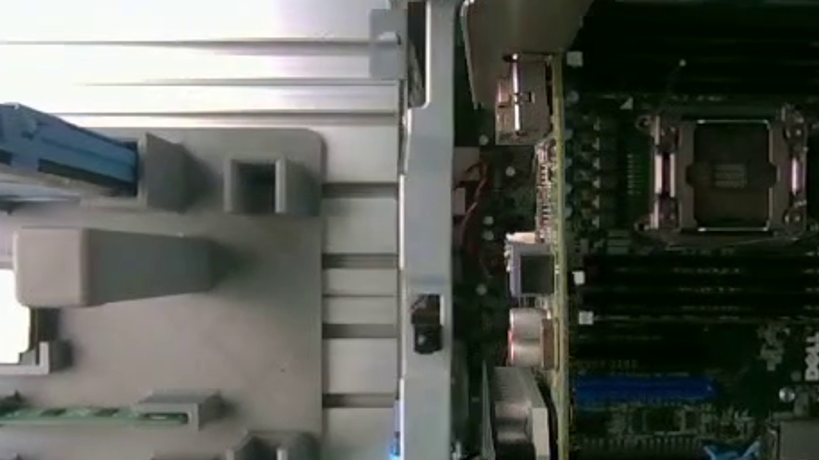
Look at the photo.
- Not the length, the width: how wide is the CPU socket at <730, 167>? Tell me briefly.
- About 3.3 inches across.
